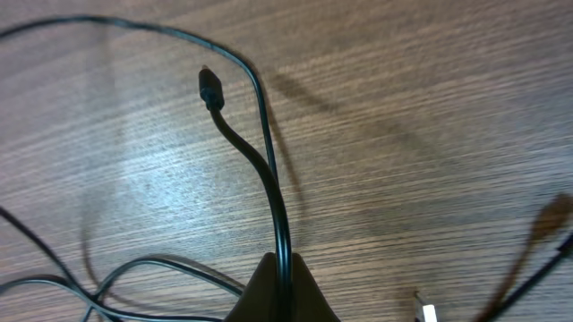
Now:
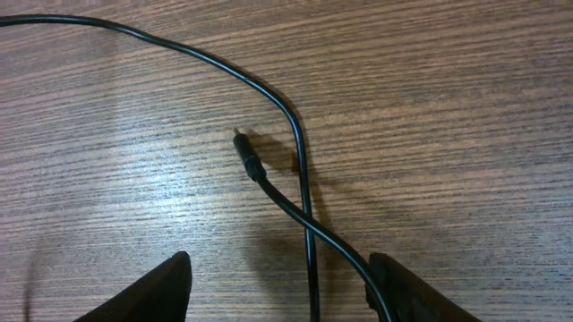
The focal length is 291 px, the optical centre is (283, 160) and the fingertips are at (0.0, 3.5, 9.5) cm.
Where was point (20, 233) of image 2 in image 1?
[54, 195]
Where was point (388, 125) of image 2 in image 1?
[323, 69]
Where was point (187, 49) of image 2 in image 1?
[162, 28]
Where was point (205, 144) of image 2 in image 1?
[188, 104]
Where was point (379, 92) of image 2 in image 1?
[313, 45]
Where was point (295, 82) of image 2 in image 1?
[251, 45]
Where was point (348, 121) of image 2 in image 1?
[293, 70]
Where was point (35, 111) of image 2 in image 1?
[49, 97]
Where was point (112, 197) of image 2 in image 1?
[121, 156]
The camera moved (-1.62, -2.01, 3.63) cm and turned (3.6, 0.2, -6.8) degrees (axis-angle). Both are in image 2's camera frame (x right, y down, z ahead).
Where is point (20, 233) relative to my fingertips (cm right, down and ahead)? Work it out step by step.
In image 1: (54, 195)
Lens distortion: small
Corrected for the turn = (54, 195) rotated by (-3.6, -0.2, 6.8) degrees = (47, 186)
Shift in y = 186 - 233 = -47 px
Pixels from centre = 186 - 160 = 26 px
Depth = (focal length * move down - pixels from centre * move ahead) / shift = (291 * (-2.01) - 26 * 3.63) / (-47) = (-584.91 - 94.38) / (-47) = -679.29 / (-47) = 14.5 cm
Right of the camera ~ -13.3 cm
Down from the camera ~ 3.7 cm
From the fingertips = (right, down, depth) - fingertips = (-13.3, 3.7, 14.5) - (0.0, 3.5, 9.5) = (-13.3, 0.2, 5.0) cm
Would the fingertips close on that exact spot? no
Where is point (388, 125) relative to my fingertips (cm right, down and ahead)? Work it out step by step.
In image 1: (323, 69)
Lens distortion: small
Corrected for the turn = (323, 69) rotated by (-3.6, -0.2, 6.8) degrees = (331, 94)
Shift in x = 331 - 388 = -57 px
Pixels from centre = 331 - 283 = 48 px
Depth = (focal length * move right - pixels from centre * move ahead) / shift = (291 * (-1.62) - 48 * 3.63) / (-57) = (-471.42 - 174.24) / (-57) = -645.66 / (-57) = 11.3 cm
Right of the camera = (x - centre x) * depth / focal length = (388 - 283) * 11.3 / 291 = 4.1 cm
Down from the camera = (y - centre y) * depth / focal length = (125 - 160) * 11.3 / 291 = -1.4 cm
From the fingertips = (right, down, depth) - fingertips = (4.1, -1.4, 11.3) - (0.0, 3.5, 9.5) = (4.1, -4.9, 1.8) cm
Would the fingertips close on that exact spot? no
